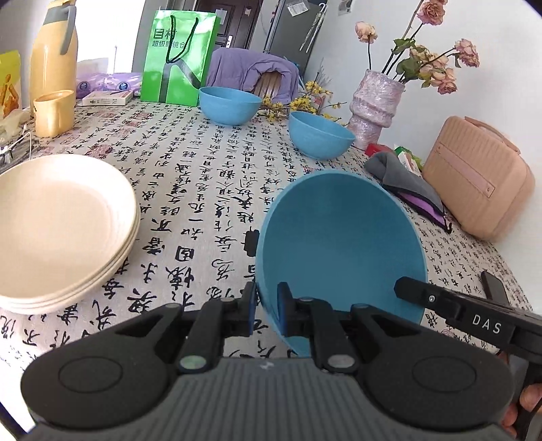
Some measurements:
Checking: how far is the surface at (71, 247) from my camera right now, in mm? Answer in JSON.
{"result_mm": 188}

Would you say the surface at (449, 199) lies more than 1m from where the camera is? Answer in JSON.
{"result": false}

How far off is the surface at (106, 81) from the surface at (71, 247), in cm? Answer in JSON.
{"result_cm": 61.4}

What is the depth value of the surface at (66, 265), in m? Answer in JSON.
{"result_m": 0.173}

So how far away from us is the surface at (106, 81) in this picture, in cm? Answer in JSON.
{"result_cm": 52.4}

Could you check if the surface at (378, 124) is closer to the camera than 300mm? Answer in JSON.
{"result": false}

